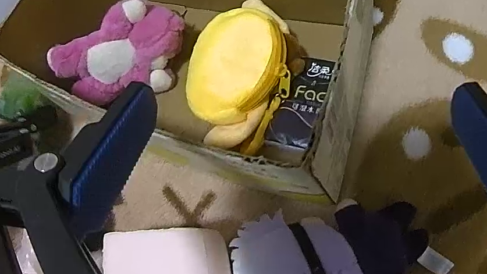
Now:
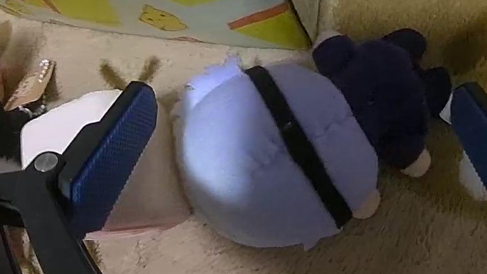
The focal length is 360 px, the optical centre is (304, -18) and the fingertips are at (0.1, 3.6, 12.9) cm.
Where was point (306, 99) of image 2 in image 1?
[328, 253]
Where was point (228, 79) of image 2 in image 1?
[276, 232]
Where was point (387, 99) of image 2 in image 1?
[380, 257]
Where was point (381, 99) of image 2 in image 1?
[377, 254]
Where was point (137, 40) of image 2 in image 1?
[196, 173]
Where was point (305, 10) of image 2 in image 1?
[333, 189]
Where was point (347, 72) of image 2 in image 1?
[357, 235]
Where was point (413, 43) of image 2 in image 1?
[406, 214]
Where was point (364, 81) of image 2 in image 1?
[367, 243]
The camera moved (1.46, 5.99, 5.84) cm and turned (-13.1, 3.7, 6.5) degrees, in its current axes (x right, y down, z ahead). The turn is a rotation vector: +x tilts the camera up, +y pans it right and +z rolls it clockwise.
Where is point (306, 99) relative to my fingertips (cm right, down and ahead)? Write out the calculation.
Same point in image 1: (328, 253)
Lens distortion: too large to triangulate
Depth ≈ 10.8 cm
Right of the camera = (x - centre x) · depth / focal length = (306 - 304) · 10.8 / 360 = 0.1 cm
Down from the camera = (y - centre y) · depth / focal length = (99 - (-18)) · 10.8 / 360 = 3.5 cm
From the fingertips = (right, down, depth) - fingertips = (0.1, 3.5, 10.8) - (0.1, 3.6, 12.9) = (0.0, -0.1, -2.1) cm
Between the fingers? yes
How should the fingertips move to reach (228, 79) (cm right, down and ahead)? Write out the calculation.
Same point in image 1: (276, 232)
Lens distortion: too large to triangulate
Depth ≈ 12.3 cm
Right of the camera ≈ -2.7 cm
Down from the camera ≈ 3.5 cm
From the fingertips = (right, down, depth) - fingertips = (-2.7, 3.5, 12.3) - (0.1, 3.6, 12.9) = (-2.8, -0.1, -0.6) cm
Between the fingers? maybe
